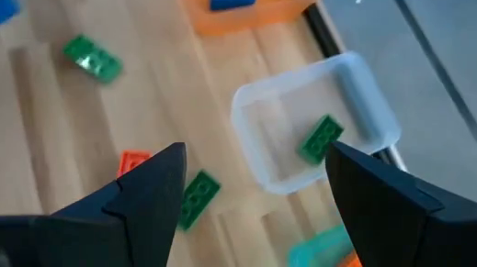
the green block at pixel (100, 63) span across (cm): 3
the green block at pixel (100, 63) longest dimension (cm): 7
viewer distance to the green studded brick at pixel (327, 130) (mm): 395
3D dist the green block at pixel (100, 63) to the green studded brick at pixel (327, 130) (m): 0.30
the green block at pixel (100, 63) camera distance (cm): 36
